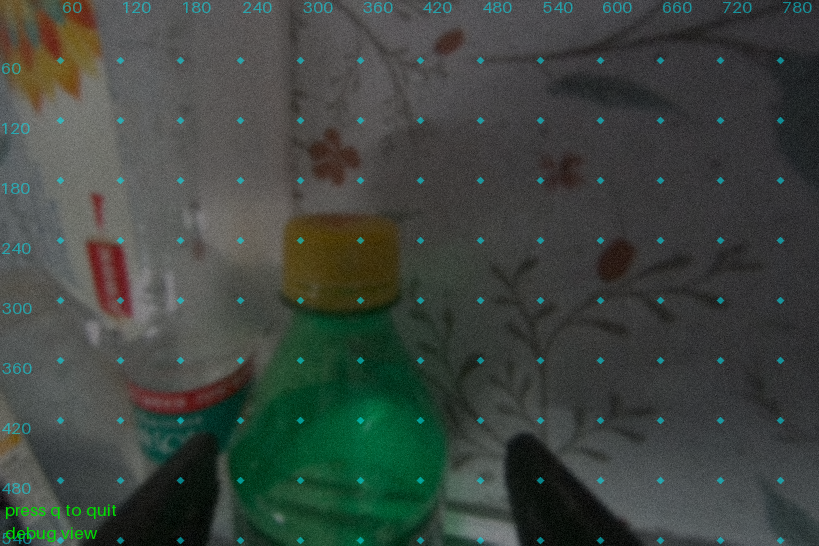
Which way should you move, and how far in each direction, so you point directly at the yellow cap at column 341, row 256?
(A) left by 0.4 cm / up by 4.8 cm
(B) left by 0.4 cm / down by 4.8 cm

(A)

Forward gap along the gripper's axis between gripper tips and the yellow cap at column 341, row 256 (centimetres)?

1.2 cm

